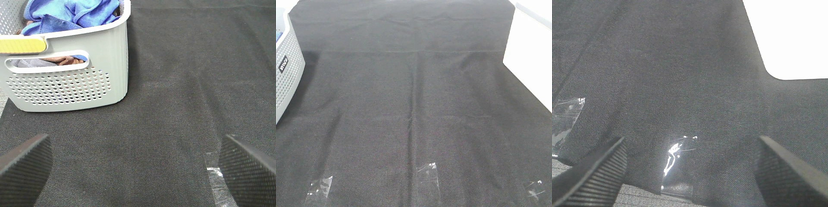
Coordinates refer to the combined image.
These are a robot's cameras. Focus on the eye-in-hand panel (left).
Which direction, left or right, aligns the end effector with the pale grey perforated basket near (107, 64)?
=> Left
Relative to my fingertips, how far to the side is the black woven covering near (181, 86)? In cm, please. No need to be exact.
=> Right: 11cm
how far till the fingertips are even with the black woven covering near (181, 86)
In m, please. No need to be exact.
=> 0.35m
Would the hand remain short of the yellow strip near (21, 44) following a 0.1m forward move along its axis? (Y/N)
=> Y
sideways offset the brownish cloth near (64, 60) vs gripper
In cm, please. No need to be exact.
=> Left: 15cm
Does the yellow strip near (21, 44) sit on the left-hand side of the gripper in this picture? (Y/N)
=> Y
